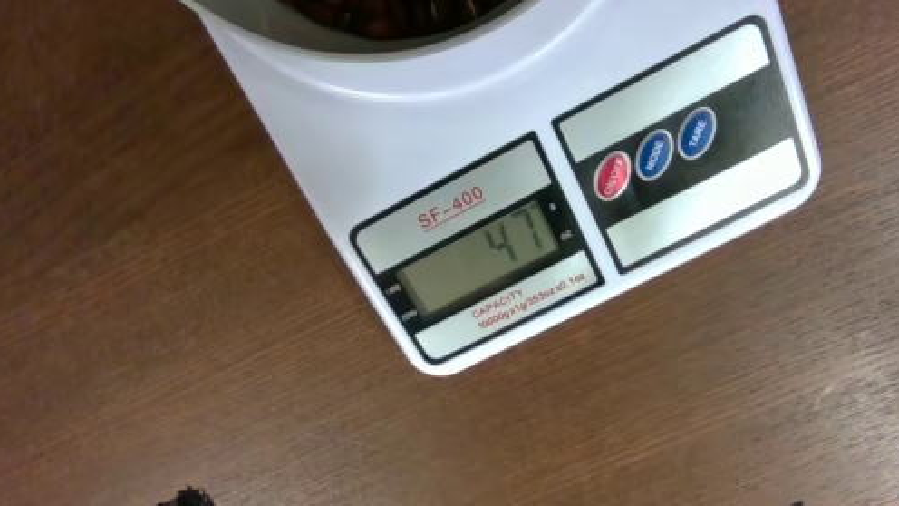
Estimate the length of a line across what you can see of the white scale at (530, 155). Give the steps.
Physical size ≈ 16.6 cm
Opposite edges: (301, 186), (814, 186)
Size in pixels = 814 − 301 = 513 px
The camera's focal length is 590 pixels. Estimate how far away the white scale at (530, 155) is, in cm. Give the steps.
Distance = focal length × physical size / size in pixels = 590 × 16.6 / 513 = 19.1 cm
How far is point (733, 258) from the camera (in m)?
0.21
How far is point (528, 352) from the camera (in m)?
0.22
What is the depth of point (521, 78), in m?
0.17
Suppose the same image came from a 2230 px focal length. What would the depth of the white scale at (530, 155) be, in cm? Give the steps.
Distance = focal length × physical size / size in pixels = 2230 × 16.6 / 513 = 72.2 cm
